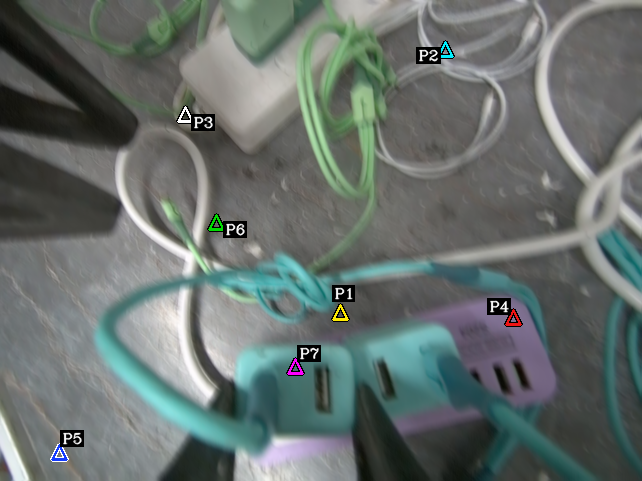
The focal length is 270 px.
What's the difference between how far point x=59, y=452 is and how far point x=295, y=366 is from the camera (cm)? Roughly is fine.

It's 7 centimeters farther away.

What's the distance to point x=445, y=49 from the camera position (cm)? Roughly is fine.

Approximately 22 centimeters.

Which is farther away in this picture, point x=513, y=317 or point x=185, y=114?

Point x=185, y=114 is farther.

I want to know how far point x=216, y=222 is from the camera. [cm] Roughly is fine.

The depth is 20 centimeters.

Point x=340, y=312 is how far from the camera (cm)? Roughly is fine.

Point x=340, y=312 sits about 18 centimeters away.

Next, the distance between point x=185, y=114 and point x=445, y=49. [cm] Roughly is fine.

I'd say 22 centimeters.

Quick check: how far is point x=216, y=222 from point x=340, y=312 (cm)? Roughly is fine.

~11 centimeters

